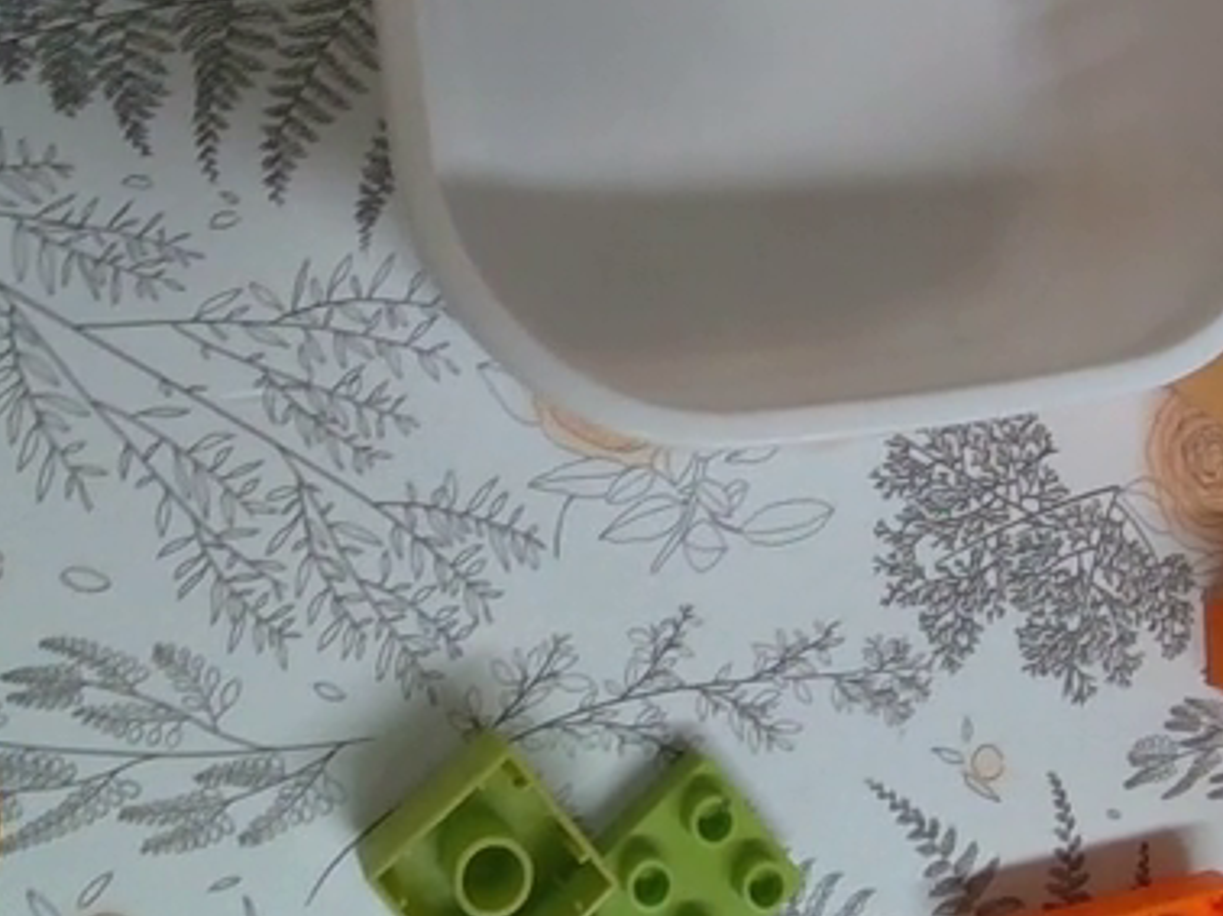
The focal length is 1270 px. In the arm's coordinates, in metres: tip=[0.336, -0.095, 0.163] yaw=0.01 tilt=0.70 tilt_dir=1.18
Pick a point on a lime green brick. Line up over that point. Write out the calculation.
Lime green brick: pixel (490, 875)
Going straight down, the gripper lands at: (363, 623)
Gap right in the picture ~ 0.021 m
Gap up in the picture ~ -0.042 m
Picture right, in the arm's axes = (cos(yaw), sin(yaw)) = (cos(0.01), sin(0.01)) = (1.000, 0.010)
Picture up, in the arm's axes = (-sin(yaw), cos(yaw)) = (-0.010, 1.000)
Move = gap right * picture right + gap up * picture up = 0.021 * (1.000, 0.010) + (-0.042) * (-0.010, 1.000) = (0.021, -0.042) m
New position = tip + move = (0.336, -0.095) + (0.021, -0.042) = (0.357, -0.137) m
Distance to move = sqrt(0.021**2 + (-0.042)**2) = 0.047 m
Lined up to begin with (within 0.02 m)? 0.047 >= 0.02, so no
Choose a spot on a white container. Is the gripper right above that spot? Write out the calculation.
White container: pixel (842, 27)
Going straight down, the gripper lands at: (363, 623)
Gap right in the picture ~ 0.100 m
Gap up in the picture ~ 0.124 m
Picture right, in the arm's axes = (cos(yaw), sin(yaw)) = (cos(0.01), sin(0.01)) = (1.000, 0.010)
Picture up, in the arm's axes = (-sin(yaw), cos(yaw)) = (-0.010, 1.000)
Move = gap right * picture right + gap up * picture up = 0.100 * (1.000, 0.010) + 0.124 * (-0.010, 1.000) = (0.099, 0.125) m
New position = tip + move = (0.336, -0.095) + (0.099, 0.125) = (0.435, 0.030) m
Distance to move = sqrt(0.099**2 + 0.125**2) = 0.159 m
Lined up (within 0.02 m)? 0.159 >= 0.02, so no
